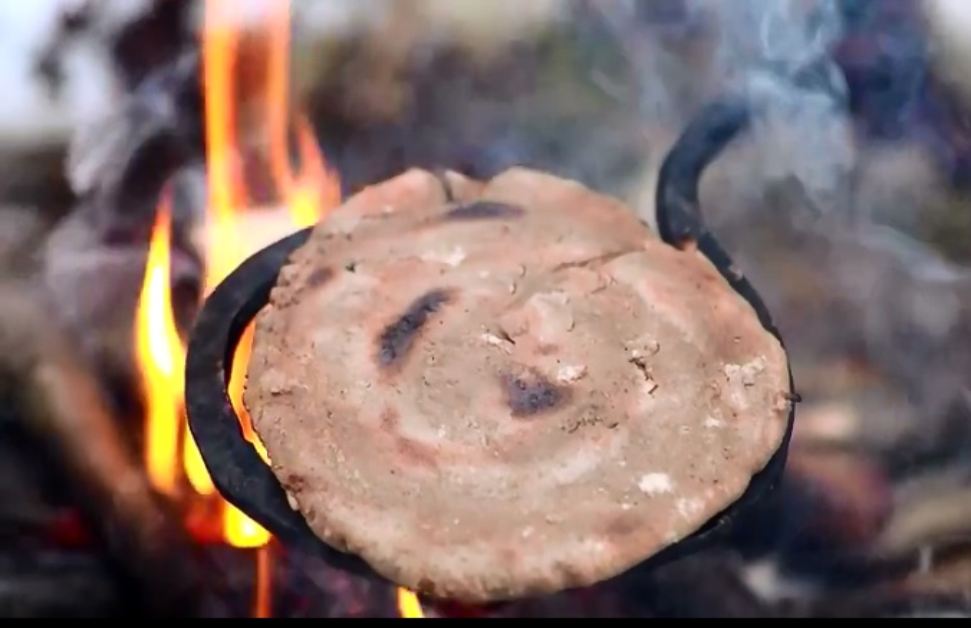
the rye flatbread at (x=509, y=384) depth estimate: 53.6 cm.
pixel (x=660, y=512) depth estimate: 50.8 cm.
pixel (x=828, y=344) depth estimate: 64.2 cm.
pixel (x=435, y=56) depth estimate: 73.5 cm.
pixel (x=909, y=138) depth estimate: 70.1 cm.
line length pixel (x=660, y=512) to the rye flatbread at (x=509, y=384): 6.6 cm.
